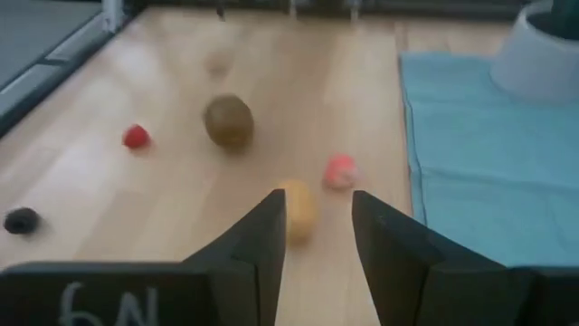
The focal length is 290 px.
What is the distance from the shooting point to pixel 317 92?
387 mm

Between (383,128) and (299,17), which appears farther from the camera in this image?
(299,17)

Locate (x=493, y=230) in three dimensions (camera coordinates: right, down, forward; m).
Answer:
(0.179, 0.060, 0.254)

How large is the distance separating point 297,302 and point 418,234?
0.18m

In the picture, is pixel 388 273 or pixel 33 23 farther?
pixel 33 23

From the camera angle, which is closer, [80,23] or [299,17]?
[299,17]

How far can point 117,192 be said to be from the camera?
297mm

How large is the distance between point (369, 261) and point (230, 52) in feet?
1.44

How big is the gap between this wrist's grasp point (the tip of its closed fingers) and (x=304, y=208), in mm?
131

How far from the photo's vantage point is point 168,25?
0.53 meters

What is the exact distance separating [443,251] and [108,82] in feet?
1.58

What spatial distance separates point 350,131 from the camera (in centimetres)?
33.9

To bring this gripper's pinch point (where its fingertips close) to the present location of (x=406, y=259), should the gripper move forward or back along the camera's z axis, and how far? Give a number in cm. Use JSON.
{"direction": "back", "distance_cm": 4.5}

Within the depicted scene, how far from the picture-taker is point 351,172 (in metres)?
0.28

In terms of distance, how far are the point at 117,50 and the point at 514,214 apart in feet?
1.90

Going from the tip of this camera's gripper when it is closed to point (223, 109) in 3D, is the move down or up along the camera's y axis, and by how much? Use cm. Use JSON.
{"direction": "up", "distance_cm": 7.2}

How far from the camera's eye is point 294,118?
356mm

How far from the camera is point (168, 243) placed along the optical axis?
0.26m

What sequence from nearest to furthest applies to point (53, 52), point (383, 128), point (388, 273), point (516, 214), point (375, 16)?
point (388, 273)
point (516, 214)
point (383, 128)
point (375, 16)
point (53, 52)

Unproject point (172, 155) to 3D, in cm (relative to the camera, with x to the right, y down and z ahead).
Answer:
(-12.8, -0.7, 32.6)

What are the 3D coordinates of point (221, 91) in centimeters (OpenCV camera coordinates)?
(-9.0, -9.3, 39.6)

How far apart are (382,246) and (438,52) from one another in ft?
1.46

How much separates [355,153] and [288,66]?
0.18 meters

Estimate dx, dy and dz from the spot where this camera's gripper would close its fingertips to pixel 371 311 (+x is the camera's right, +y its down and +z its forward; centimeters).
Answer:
(5.2, 9.4, 11.0)

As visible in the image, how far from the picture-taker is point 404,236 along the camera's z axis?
7.0 centimetres

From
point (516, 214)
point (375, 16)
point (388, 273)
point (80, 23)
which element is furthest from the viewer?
point (80, 23)

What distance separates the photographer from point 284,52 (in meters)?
0.45
